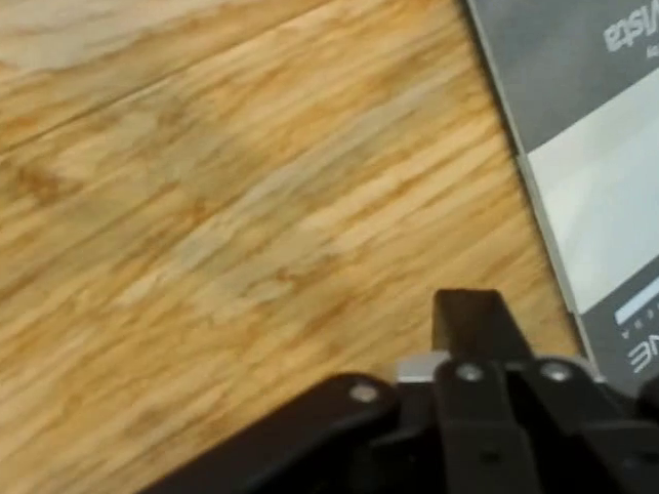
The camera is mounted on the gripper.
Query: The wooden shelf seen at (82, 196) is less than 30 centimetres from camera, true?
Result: Yes.
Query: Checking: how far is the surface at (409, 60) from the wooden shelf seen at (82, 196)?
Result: About 9 centimetres.
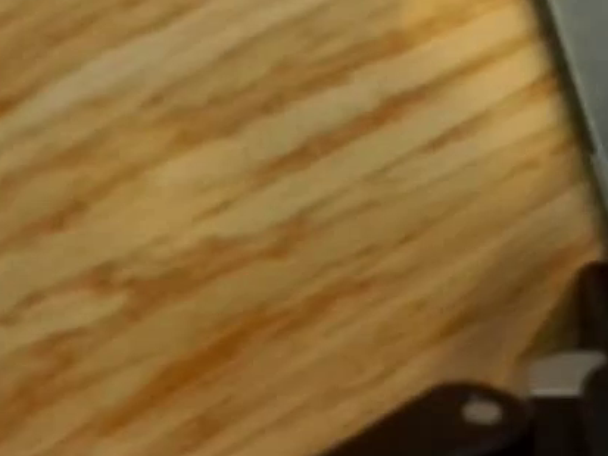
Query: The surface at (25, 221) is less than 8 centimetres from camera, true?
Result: No.
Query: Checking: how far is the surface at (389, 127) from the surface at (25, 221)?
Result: About 4 centimetres.
